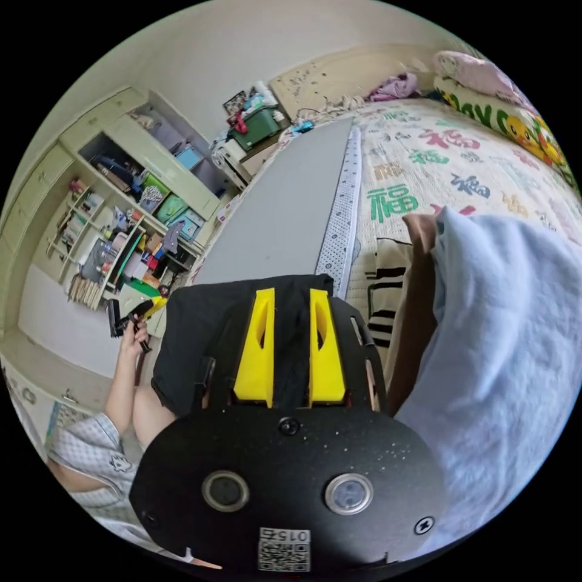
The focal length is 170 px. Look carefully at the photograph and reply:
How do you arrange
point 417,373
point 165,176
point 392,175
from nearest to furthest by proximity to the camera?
point 417,373 → point 392,175 → point 165,176

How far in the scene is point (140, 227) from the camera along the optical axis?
216.7 centimetres

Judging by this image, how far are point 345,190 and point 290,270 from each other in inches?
14.20

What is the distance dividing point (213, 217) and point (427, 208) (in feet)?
12.366

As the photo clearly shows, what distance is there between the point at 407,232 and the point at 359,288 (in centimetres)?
18.6

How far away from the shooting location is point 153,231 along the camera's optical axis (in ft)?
7.855

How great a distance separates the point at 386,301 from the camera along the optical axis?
0.299 m

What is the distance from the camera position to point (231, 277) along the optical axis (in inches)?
23.78

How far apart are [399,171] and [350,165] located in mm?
234

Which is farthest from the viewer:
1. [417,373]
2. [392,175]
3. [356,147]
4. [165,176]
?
[165,176]

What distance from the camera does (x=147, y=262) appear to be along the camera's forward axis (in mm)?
2583

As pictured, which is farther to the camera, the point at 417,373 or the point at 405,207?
the point at 405,207

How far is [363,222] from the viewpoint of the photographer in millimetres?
425

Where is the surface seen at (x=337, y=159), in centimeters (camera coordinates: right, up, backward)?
(24.4, 66.8, -66.1)

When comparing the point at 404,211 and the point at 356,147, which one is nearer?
the point at 404,211

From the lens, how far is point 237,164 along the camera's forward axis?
226.1 centimetres

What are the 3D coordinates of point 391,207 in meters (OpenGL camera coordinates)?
(0.291, 0.245, -0.388)

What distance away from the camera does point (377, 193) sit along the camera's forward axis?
0.439m

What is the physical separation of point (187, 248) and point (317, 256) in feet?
10.466

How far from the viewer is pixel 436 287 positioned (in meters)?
0.195

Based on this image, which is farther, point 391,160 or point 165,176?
point 165,176

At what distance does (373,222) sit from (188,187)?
144.54 inches

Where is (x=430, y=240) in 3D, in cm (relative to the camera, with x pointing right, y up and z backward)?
(23.5, 9.0, -21.3)
